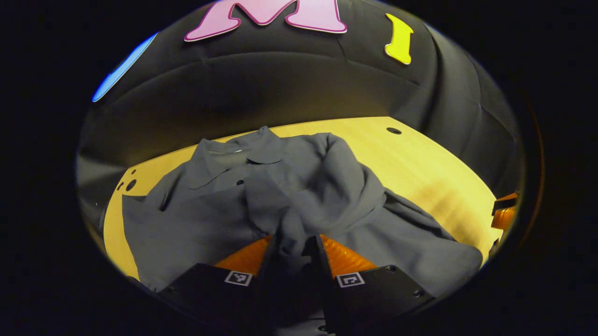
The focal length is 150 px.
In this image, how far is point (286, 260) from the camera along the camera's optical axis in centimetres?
10.4

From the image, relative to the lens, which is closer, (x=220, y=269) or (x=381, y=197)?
(x=220, y=269)

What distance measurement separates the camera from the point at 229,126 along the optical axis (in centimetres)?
35.4

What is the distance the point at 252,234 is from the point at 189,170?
21.9 centimetres

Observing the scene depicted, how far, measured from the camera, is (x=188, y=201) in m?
0.19

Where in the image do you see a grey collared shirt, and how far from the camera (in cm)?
(210, 206), 18.4 cm

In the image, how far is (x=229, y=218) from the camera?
167 mm

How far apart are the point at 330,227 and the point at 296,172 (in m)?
0.13

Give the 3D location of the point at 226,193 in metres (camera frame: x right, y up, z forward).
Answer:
(-0.105, -0.038, 0.200)

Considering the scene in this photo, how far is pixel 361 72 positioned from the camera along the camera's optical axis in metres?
0.30

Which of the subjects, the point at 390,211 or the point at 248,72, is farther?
the point at 248,72

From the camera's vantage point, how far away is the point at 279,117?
379 mm

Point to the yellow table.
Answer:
(430,164)

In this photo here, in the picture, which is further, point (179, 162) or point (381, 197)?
point (179, 162)

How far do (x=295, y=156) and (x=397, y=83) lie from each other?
1.552ft

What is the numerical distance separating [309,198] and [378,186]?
0.09 m

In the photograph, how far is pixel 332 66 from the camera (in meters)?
0.28

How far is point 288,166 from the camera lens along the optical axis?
0.26 metres

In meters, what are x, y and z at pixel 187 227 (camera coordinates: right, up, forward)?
(-0.152, -0.088, 0.150)
